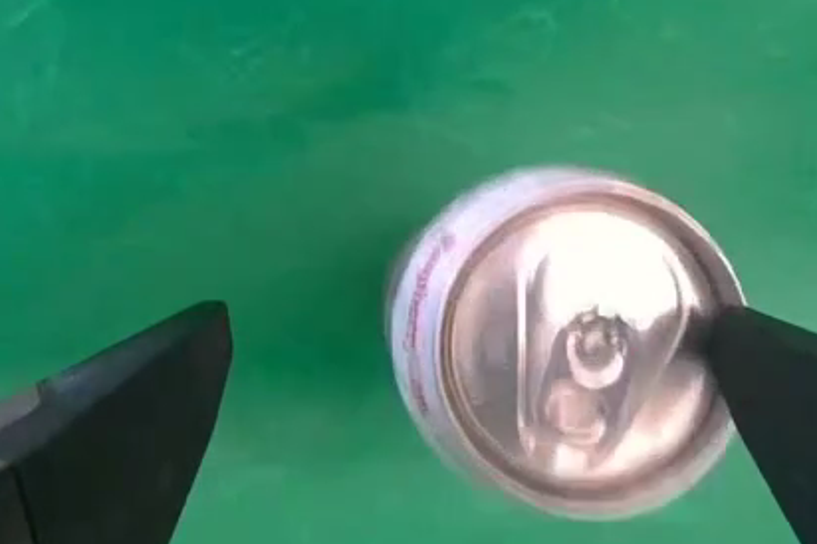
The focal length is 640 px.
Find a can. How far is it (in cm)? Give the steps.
Position in the image: (560, 278)
Edges: (549, 510), (574, 170)
Apparent size = sqrt((574 - 549)^2 + (510 - 170)^2) = 341 px
Actual size ≈ 5.7 cm
Depth = focal length * actual size / apparent size = 640 * 5.7 / 341 = 10.7 cm
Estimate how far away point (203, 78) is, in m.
0.230
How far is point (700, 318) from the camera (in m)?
0.110
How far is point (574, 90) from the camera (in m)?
0.238
